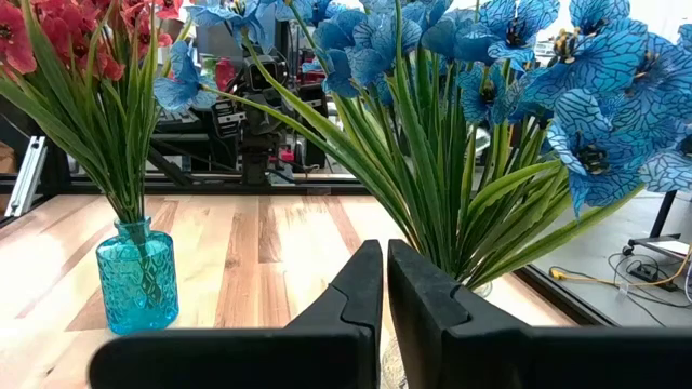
- fingertip-to-blue vase at (x=135, y=254) distance (mm): 291
- jaw tip to the blue blossom at (x=515, y=28) distance (mm): 109
